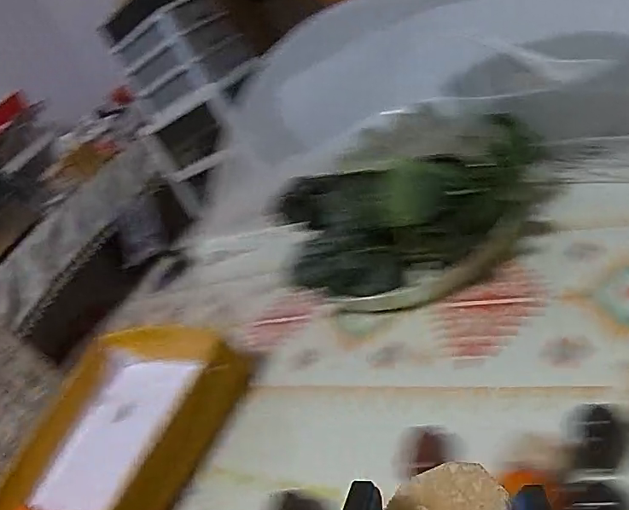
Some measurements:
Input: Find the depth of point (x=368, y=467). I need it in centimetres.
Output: I'd say 25.7 cm.
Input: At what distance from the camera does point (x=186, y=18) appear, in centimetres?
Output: Point (x=186, y=18) sits about 147.2 cm away.
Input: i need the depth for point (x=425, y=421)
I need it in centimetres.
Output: The depth is 26.3 cm.
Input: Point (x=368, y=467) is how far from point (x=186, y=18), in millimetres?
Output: They're about 1545 mm apart.
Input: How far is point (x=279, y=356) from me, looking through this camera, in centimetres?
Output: Point (x=279, y=356) sits about 38.9 cm away.
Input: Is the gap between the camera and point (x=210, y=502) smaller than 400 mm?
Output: yes
